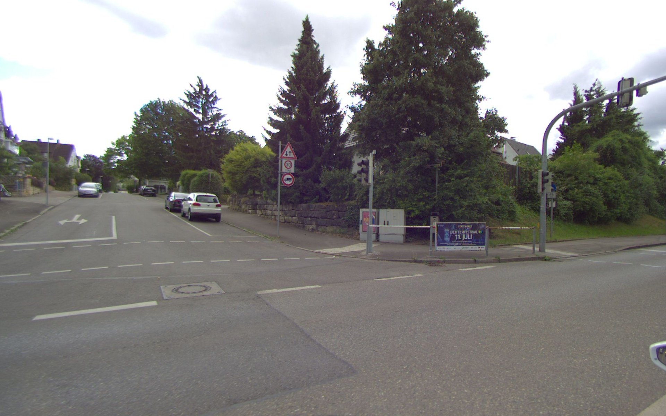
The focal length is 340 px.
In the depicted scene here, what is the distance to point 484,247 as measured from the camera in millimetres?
11629

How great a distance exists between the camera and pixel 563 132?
31.3 m

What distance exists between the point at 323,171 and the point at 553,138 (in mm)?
26201

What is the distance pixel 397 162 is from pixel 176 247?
31.9 feet

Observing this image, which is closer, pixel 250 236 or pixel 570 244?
pixel 250 236

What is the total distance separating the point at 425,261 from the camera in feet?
34.2

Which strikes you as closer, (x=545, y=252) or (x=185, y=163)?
(x=545, y=252)

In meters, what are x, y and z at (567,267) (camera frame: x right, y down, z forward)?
(6.38, 1.51, 9.40)

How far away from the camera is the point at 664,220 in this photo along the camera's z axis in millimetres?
30865

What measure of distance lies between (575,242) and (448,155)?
25.2 feet

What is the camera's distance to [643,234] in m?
20.4

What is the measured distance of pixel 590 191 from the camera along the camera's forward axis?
21.8m

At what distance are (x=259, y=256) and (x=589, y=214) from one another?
927 inches

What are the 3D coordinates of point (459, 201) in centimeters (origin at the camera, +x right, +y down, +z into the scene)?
(530, -36, 1468)

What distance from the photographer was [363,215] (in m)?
15.7

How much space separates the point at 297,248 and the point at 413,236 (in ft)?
18.7

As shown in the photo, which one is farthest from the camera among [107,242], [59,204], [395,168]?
[59,204]

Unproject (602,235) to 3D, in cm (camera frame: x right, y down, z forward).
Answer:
(1528, 136, 1955)

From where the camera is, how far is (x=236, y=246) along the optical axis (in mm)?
11437

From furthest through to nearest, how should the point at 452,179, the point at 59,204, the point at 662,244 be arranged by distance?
the point at 59,204
the point at 662,244
the point at 452,179

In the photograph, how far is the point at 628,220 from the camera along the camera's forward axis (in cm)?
2674

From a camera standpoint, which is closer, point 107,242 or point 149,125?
point 107,242

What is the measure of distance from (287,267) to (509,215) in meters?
15.4
